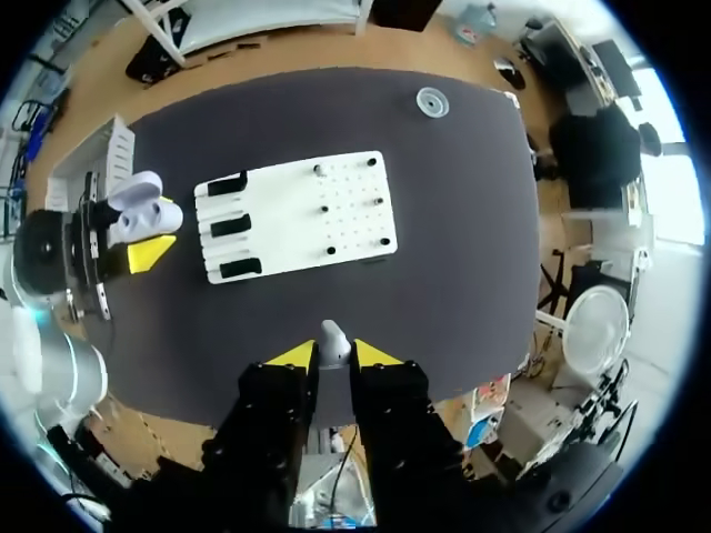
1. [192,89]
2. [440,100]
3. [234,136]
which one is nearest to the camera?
[234,136]

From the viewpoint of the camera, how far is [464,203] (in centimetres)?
36.1

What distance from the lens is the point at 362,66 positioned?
99.6 cm

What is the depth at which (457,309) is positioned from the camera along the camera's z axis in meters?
0.384

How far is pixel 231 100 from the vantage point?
297 millimetres

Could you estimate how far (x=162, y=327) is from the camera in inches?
12.90

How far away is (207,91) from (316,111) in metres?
0.213

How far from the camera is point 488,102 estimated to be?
1.124ft

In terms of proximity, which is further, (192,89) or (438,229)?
(192,89)

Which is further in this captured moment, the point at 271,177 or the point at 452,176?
the point at 452,176

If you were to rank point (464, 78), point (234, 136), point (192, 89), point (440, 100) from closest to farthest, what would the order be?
1. point (234, 136)
2. point (440, 100)
3. point (192, 89)
4. point (464, 78)

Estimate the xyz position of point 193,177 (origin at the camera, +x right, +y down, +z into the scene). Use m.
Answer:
(-0.238, -0.132, 0.307)

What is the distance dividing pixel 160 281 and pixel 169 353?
0.145 metres

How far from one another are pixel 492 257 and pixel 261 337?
17.17 inches

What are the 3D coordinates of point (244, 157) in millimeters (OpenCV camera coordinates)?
(-148, -156, 314)

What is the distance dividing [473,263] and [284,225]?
327 millimetres

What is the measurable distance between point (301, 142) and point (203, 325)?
0.337 meters

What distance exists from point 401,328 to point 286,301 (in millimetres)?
194

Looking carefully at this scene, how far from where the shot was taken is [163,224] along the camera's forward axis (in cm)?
12.1

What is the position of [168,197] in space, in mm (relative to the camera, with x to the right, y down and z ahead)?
(-291, -104, 305)

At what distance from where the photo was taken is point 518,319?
0.412 metres

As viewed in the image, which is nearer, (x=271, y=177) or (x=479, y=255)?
(x=271, y=177)

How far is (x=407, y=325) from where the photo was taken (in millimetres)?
376
